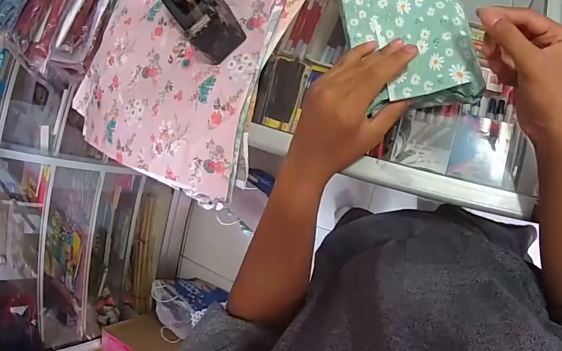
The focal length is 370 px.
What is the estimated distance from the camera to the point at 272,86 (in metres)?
0.681

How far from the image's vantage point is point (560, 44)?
23.1cm

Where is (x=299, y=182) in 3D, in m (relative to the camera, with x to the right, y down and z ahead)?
(0.019, 0.007, 0.383)

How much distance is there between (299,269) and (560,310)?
0.298 m

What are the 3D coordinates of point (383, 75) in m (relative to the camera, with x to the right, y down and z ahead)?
(0.088, -0.085, 0.302)

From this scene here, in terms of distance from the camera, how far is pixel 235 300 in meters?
0.442

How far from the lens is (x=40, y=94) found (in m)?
1.024

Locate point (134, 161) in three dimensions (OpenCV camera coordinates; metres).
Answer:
(-0.225, -0.012, 0.539)

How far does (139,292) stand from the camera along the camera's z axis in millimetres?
1658

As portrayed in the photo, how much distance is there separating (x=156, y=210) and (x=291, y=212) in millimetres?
1400

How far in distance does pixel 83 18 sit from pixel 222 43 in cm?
31.2

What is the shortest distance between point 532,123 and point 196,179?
1.368ft

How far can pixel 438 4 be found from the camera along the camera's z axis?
1.080 feet

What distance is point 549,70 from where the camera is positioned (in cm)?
23.2

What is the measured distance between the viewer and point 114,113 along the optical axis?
1.818 ft

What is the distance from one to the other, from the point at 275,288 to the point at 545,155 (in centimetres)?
31.5

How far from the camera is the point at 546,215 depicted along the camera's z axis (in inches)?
11.65
